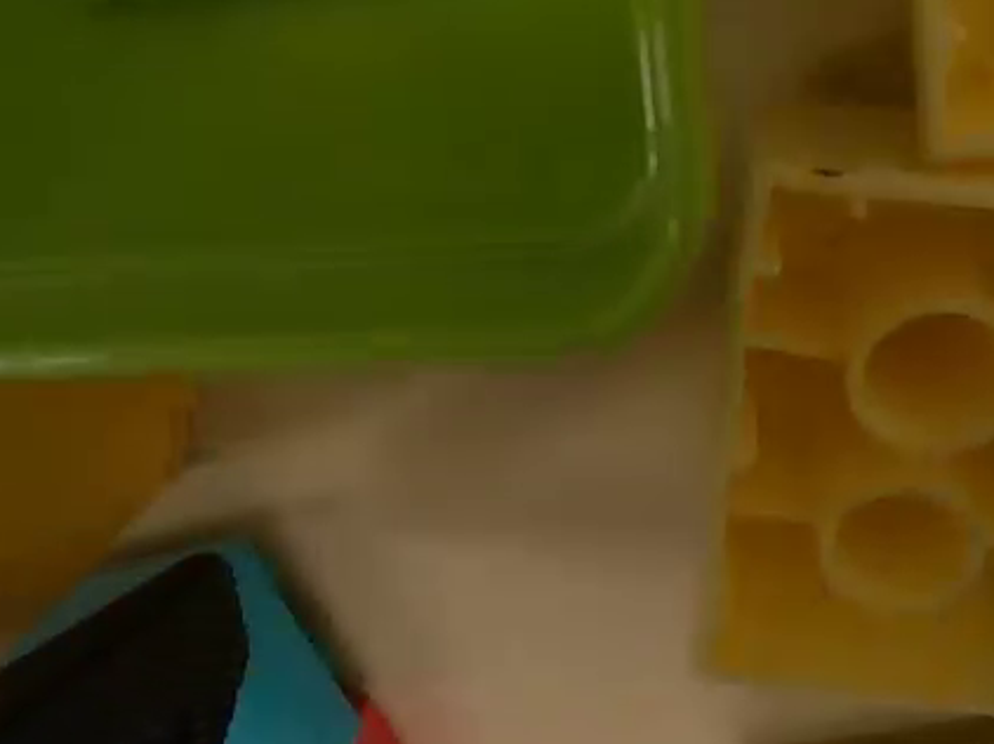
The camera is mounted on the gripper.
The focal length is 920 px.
### Specify the displacement of the fingertips to the yellow block, resolved along the gripper's left-right, up-down and forward-back axes.
I'd say 2.4 cm to the right, 3.2 cm up and 1.3 cm back.

